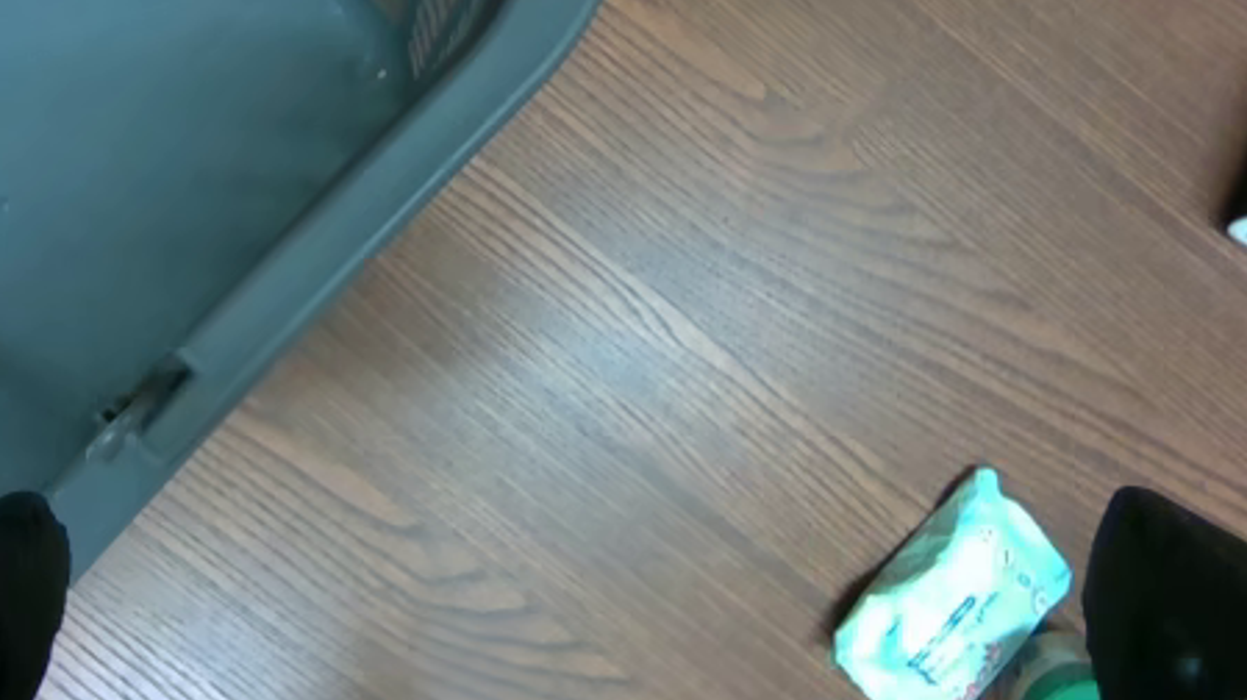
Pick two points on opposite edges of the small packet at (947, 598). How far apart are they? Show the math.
True size ≈ 7.3 cm
Edges: (898, 555), (1013, 656)
Size in the image = √((1013 - 898)² + (656 - 555)²) = 153 px
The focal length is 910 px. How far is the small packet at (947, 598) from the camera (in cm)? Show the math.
Depth = focal length × true size / size in the image = 910 × 7.3 / 153 = 43.4 cm
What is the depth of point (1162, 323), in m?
0.50
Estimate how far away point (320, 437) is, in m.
0.44
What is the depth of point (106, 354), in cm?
42.5
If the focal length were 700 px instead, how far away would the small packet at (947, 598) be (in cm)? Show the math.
Depth = focal length × true size / size in the image = 700 × 7.3 / 153 = 33.4 cm
